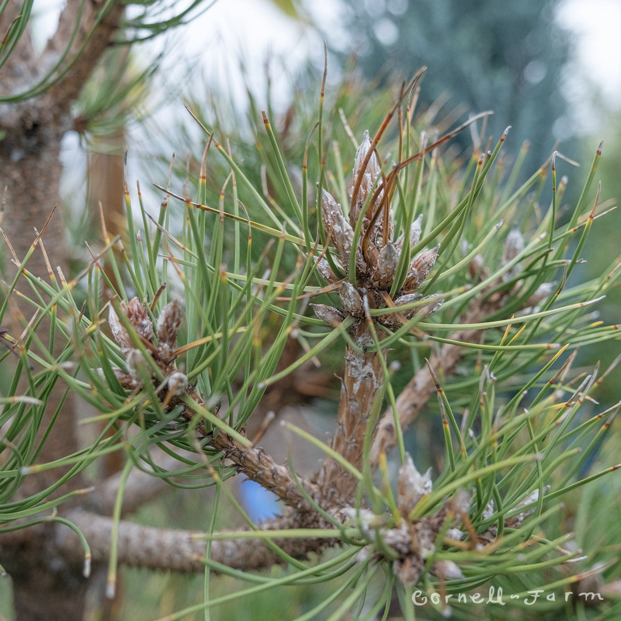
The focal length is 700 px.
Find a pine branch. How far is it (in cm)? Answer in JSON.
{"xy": [186, 544], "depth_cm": 30.2}
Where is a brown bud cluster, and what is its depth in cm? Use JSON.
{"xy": [370, 247], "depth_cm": 21.2}
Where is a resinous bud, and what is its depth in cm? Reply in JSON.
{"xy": [411, 486], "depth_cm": 19.7}
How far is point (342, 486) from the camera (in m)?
0.25
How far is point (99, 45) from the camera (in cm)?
30.3
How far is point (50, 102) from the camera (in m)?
0.32
